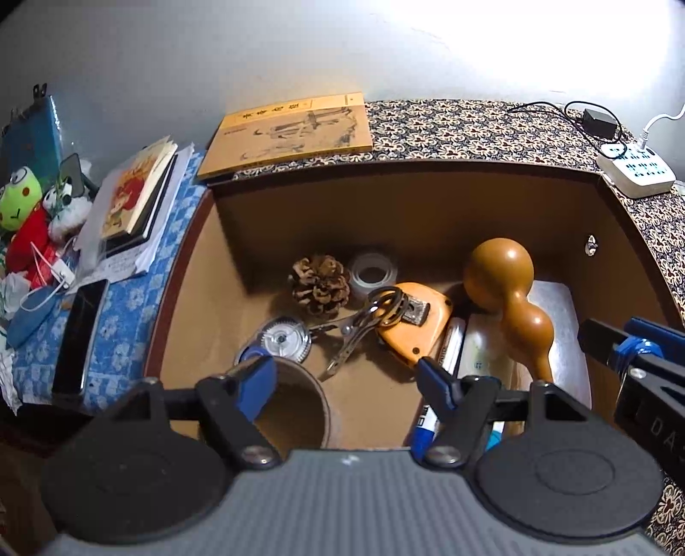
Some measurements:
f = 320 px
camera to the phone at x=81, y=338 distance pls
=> About 28.2 centimetres from the camera.
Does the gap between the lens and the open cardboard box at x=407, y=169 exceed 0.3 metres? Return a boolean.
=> false
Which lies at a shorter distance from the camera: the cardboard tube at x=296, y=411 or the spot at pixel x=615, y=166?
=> The cardboard tube at x=296, y=411 sits closer.
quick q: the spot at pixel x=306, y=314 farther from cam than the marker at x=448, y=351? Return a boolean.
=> true
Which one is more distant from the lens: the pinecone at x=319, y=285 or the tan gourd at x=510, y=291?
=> The farther one is the pinecone.
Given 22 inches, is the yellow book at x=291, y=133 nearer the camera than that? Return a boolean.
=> true
